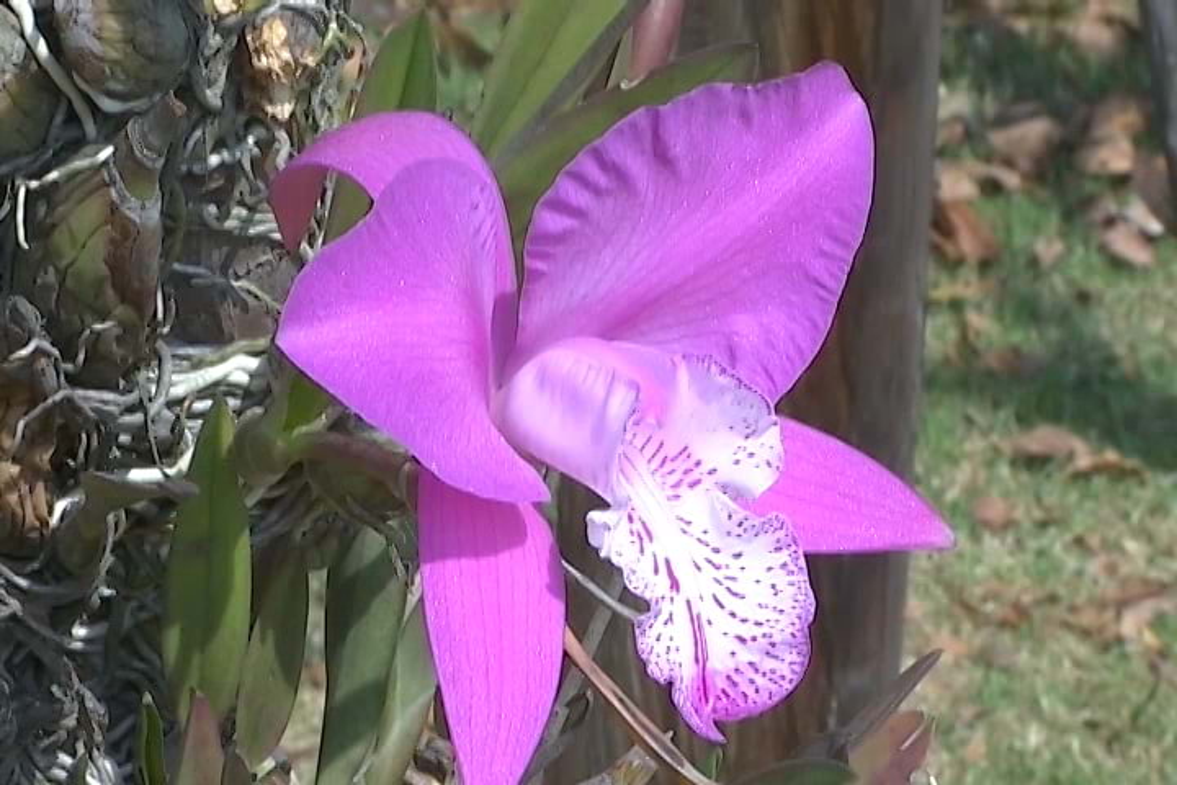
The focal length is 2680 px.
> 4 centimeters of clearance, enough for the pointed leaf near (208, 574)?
yes
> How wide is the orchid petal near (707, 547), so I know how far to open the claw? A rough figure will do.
around 4 centimeters
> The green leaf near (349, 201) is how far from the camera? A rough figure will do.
around 57 centimeters
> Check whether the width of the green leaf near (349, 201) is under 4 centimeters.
yes
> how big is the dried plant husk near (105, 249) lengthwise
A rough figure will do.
around 6 centimeters
